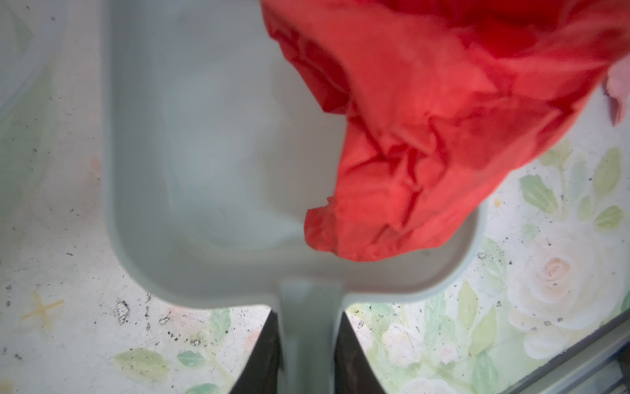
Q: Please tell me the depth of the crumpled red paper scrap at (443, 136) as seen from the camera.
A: Approx. 59 millimeters.
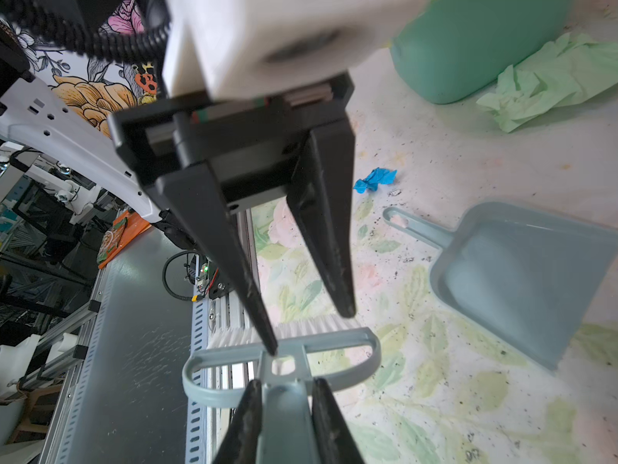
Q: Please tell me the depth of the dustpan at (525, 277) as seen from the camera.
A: Approx. 262 millimeters.
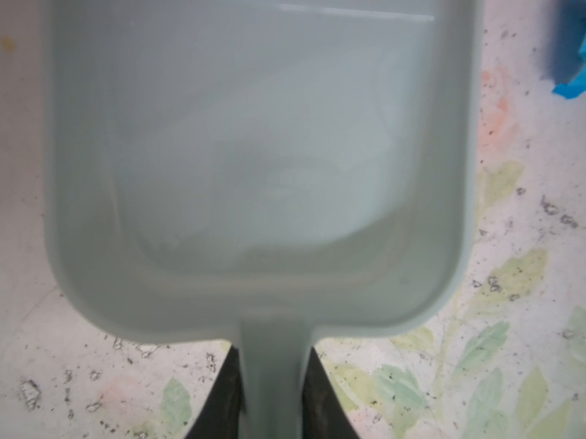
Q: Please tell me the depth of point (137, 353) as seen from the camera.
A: Approx. 134 millimeters.
